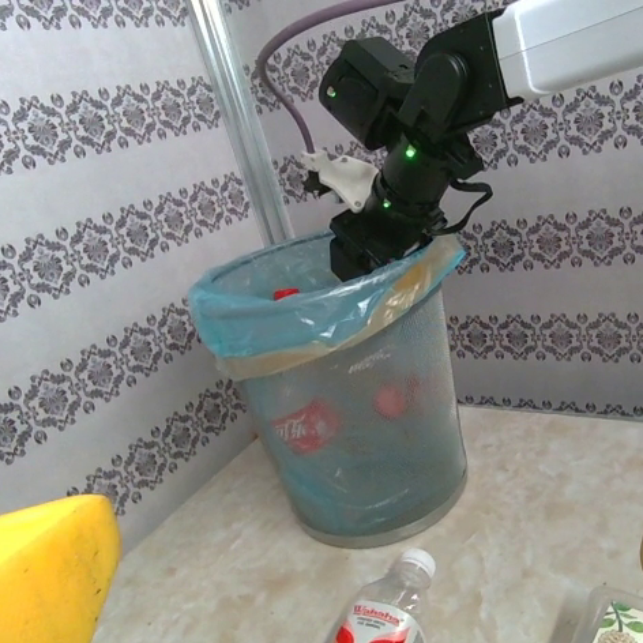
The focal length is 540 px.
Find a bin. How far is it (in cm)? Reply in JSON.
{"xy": [339, 367], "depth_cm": 45.5}
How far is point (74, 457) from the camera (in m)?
0.603
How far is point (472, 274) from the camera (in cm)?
73.4
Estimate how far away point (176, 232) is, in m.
0.716
